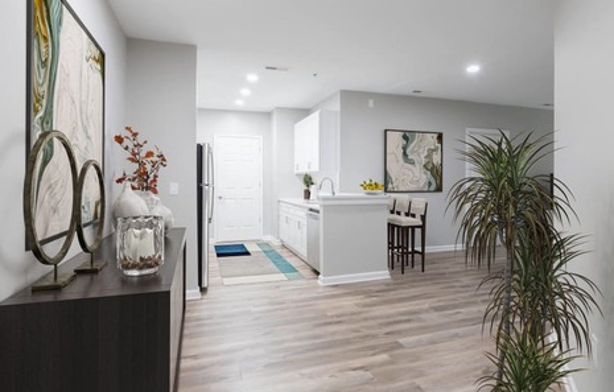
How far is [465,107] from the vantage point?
22.0 feet

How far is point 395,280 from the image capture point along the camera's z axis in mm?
4785

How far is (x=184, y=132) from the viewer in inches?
155

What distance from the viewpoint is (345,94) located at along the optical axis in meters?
5.95

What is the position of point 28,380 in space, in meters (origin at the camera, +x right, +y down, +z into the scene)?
(-0.90, 0.60, 1.29)

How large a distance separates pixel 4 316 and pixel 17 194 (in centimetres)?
45

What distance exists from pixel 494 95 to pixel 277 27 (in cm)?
443

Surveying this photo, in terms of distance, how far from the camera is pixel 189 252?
402 cm

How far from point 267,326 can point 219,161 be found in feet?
16.3

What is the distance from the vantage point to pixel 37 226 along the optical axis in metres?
1.55

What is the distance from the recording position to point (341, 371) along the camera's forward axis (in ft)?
8.36

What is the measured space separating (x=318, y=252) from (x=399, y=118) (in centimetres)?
290

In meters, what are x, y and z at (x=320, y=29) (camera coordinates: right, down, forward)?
(0.14, -1.59, 3.51)

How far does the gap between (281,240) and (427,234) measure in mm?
2725

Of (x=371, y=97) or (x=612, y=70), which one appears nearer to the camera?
(x=612, y=70)

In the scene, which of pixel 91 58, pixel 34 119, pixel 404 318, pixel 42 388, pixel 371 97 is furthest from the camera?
pixel 371 97

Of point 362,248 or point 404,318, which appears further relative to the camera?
point 362,248

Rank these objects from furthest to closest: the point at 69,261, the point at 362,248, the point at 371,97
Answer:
1. the point at 371,97
2. the point at 362,248
3. the point at 69,261

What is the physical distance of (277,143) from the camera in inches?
297

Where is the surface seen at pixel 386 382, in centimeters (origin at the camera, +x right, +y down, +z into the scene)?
(52, 120, 240)

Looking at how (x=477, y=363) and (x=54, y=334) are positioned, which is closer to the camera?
(x=54, y=334)

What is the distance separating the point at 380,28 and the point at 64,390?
136 inches

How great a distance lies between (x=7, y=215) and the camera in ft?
4.57
